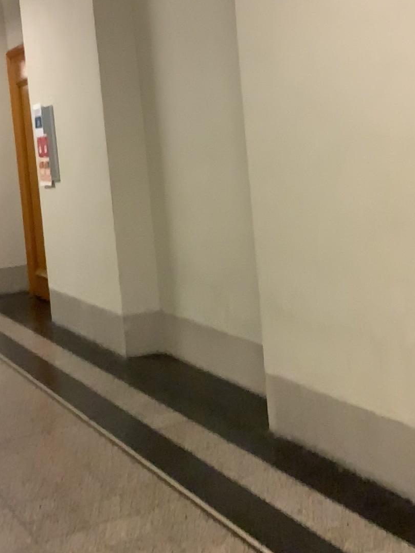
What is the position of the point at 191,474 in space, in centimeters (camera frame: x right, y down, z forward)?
(-7, 85, 368)

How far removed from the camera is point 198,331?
16.5ft

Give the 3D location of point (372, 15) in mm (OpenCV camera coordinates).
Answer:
(614, -968, 2972)

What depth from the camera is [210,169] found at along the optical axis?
15.5 ft

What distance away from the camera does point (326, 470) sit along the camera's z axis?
11.8ft

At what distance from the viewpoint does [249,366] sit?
15.6ft

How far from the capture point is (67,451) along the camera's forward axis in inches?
160

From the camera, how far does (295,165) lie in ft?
11.8

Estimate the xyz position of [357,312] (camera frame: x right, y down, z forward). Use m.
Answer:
(0.61, 0.14, 3.37)

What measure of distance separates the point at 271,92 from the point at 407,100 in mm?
894

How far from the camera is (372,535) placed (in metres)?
2.99

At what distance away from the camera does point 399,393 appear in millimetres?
3226

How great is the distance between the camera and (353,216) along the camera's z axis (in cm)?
329

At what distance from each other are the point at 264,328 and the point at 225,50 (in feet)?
5.20
